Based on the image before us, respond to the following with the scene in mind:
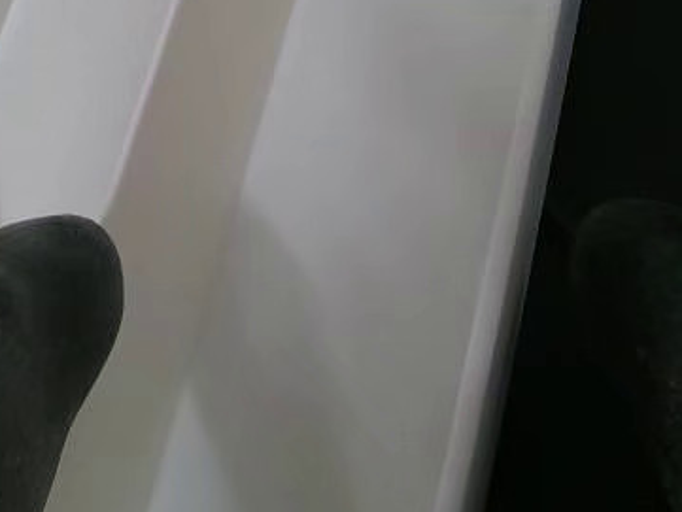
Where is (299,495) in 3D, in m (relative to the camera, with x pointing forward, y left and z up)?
(0.120, 0.006, -0.036)

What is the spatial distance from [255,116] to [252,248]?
2.5cm

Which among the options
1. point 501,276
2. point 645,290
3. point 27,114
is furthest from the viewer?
point 27,114

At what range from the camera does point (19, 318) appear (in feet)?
0.227

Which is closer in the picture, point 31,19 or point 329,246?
point 329,246

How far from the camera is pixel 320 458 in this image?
0.121 metres

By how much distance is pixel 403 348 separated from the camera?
12.2 cm

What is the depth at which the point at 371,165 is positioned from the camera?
0.442ft

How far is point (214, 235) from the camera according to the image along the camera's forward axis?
5.24 inches

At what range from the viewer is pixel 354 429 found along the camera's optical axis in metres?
0.120

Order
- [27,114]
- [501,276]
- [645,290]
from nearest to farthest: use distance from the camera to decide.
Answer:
[645,290] < [501,276] < [27,114]

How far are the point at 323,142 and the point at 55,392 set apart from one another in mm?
73

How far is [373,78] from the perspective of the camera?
14.1 cm

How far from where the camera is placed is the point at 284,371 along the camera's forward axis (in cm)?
12.7

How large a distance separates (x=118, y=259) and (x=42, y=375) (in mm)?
28

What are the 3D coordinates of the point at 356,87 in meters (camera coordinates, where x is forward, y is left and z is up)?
(0.141, -0.003, 0.031)

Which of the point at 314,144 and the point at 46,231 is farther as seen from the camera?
the point at 314,144

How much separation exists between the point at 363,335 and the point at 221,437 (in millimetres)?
28

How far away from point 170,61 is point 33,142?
48mm

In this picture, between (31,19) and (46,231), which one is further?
(31,19)

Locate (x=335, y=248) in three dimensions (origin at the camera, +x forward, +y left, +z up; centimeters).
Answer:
(13.2, 0.1, 0.1)

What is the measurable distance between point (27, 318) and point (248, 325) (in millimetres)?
61

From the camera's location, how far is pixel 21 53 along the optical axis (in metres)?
0.172
